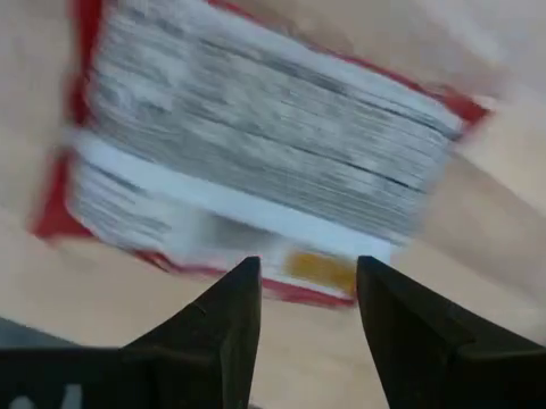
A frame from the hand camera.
Prompt: Looking at this photo, would you say pixel column 497, row 274 is nearer to the camera than pixel column 413, row 291?
Response: no

Prompt: How far apart, point to point, are pixel column 413, row 291 and pixel column 455, row 150 in centimeters? Number only.
Response: 11.2

Prompt: For this image, is the camera closer to pixel column 165, row 278 or not, when compared with pixel column 524, row 50?
Response: no

Prompt: How far away does pixel column 125, row 288 sit from the point where this was shot in centimeters? Number only.
Response: 19.2

Prompt: Pixel column 35, row 63: less than 30 cm from camera?
Response: yes

Prompt: Tell me how far into the scene pixel column 455, row 150 sits, measured from the camera. Report lengths in centimeters. Number only.
Response: 16.8

Prompt: what's the real distance pixel column 165, row 278 to pixel column 497, row 274
Report lengths in centimeters. Number only.
Response: 17.9

